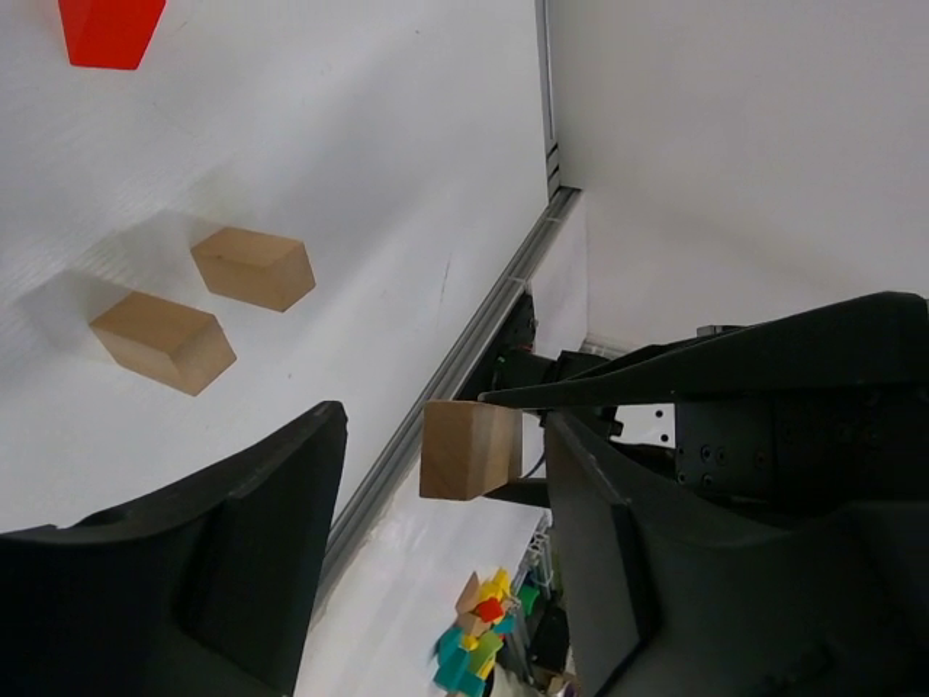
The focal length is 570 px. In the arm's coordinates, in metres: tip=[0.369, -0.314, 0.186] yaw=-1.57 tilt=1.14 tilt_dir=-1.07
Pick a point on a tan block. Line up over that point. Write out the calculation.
Tan block: at (472, 439)
Where the gripper would land: (441, 417)
Error right in the picture ≈ -0.004 m
Error up in the picture ≈ -0.001 m
Picture right, in the arm's axes = (cos(yaw), sin(yaw)) = (cos(-1.57), sin(-1.57)) = (0.001, -1.000)
Picture up, in the arm's axes = (-sin(yaw), cos(yaw)) = (1.000, 0.001)
Move = error right · picture right + error up · picture up = -0.004 · (0.001, -1.000) + (-0.001) · (1.000, 0.001) = (-0.001, 0.004) m
Target = tip + move = (0.369, -0.314) + (-0.001, 0.004) = (0.368, -0.310) m
Length of the move = √((-0.001)² + 0.004²) = 0.004 m
Lined up already (within 0.02 m)? 0.004 < 0.02, so yes
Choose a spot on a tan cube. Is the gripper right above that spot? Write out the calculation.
Tan cube: at (169, 341)
Where the gripper would land: (441, 417)
Error right in the picture ≈ 0.010 m (measured in the arm's xy plane; from this camera angle, the point appears left of the landing spot)
Error up in the picture ≈ -0.008 m (measured in the arm's xy plane; from this camera angle, the point appears above the landing spot)
Picture right, in the arm's axes = (cos(yaw), sin(yaw)) = (cos(-1.57), sin(-1.57)) = (0.001, -1.000)
Picture up, in the arm's axes = (-sin(yaw), cos(yaw)) = (1.000, 0.001)
Move = error right · picture right + error up · picture up = 0.010 · (0.001, -1.000) + (-0.008) · (1.000, 0.001) = (-0.008, -0.010) m
Target = tip + move = (0.369, -0.314) + (-0.008, -0.010) = (0.361, -0.324) m
Length of the move = √((-0.008)² + (-0.010)²) = 0.013 m
Lined up (within 0.02 m)? 0.013 < 0.02, so yes
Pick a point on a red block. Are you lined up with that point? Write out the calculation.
Red block: at (108, 32)
Where the gripper would land: (441, 417)
Error right in the picture ≈ 0.032 m (measured in the arm's xy plane; from this camera angle, the point appears left of the landing spot)
Error up in the picture ≈ 0.097 m
Picture right, in the arm's axes = (cos(yaw), sin(yaw)) = (cos(-1.57), sin(-1.57)) = (0.001, -1.000)
Picture up, in the arm's axes = (-sin(yaw), cos(yaw)) = (1.000, 0.001)
Move = error right · picture right + error up · picture up = 0.032 · (0.001, -1.000) + 0.097 · (1.000, 0.001) = (0.097, -0.032) m
Target = tip + move = (0.369, -0.314) + (0.097, -0.032) = (0.466, -0.346) m
Length of the move = √(0.097² + (-0.032)²) = 0.102 m
Lined up (within 0.02 m)? 0.102 ≥ 0.02, so no
